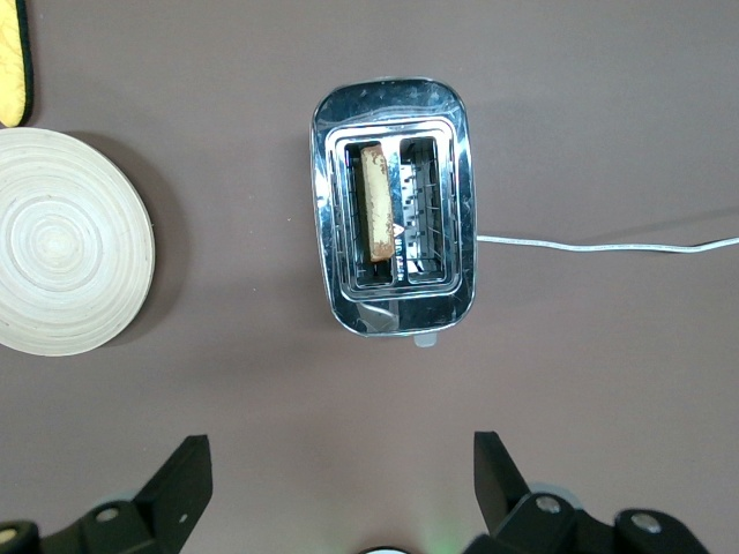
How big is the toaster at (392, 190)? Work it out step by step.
Real span ≈ 24.4 cm
Edge pixels: (382, 79), (407, 333)
Span in pixels = sqrt((407 - 382)^2 + (333 - 79)^2) = 255 px
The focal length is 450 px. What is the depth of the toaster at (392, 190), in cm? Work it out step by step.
Distance = focal length * real span / span in pixels = 450 * 24.4 / 255 = 43.1 cm
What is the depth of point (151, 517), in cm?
11.3
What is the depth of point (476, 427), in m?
0.654
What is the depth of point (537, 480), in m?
0.667
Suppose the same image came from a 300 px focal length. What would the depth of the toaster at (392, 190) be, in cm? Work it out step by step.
Distance = focal length * real span / span in pixels = 300 * 24.4 / 255 = 28.7 cm
